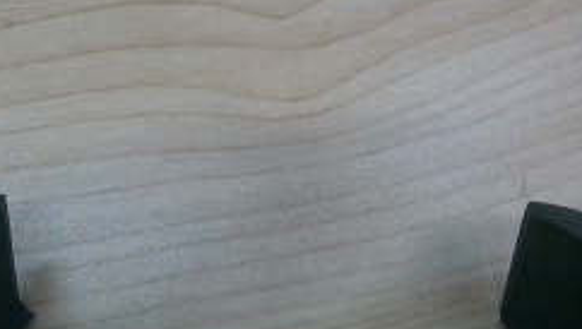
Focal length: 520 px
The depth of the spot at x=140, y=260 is 9.7 cm.
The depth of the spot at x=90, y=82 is 11.6 cm.
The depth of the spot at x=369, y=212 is 10.9 cm.
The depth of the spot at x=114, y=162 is 10.7 cm.
